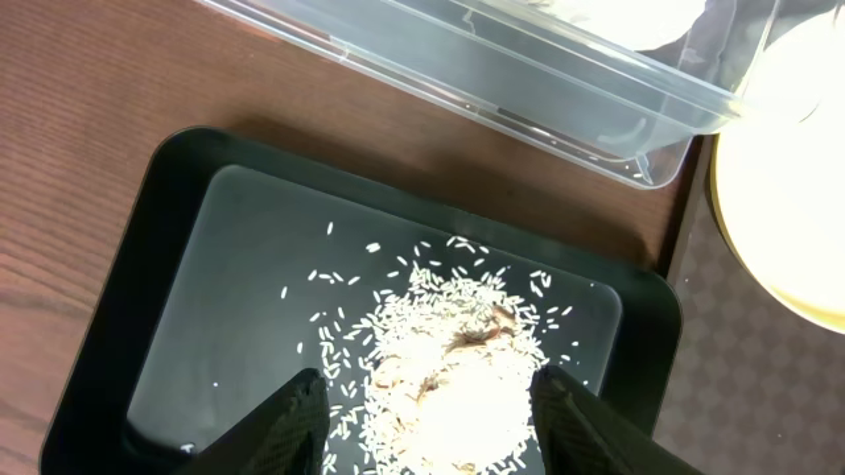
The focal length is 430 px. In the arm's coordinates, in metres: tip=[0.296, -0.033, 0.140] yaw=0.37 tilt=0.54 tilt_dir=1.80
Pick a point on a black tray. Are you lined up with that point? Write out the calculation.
Black tray: pixel (227, 242)
Where the gripper would land: (403, 319)
Error right in the picture ≈ -0.097 m
Error up in the picture ≈ 0.042 m
Picture right, in the arm's axes = (cos(yaw), sin(yaw)) = (cos(0.37), sin(0.37)) = (0.932, 0.362)
Picture up, in the arm's axes = (-sin(yaw), cos(yaw)) = (-0.362, 0.932)
Move = error right × picture right + error up × picture up = -0.097 × (0.932, 0.362) + 0.042 × (-0.362, 0.932) = (-0.106, 0.004) m
Goal = tip + move = (0.296, -0.033) + (-0.106, 0.004) = (0.190, -0.029) m
Distance to move = √((-0.106)² + 0.004²) = 0.106 m
Lined up (within 0.02 m)? 0.106 ≥ 0.02, so no
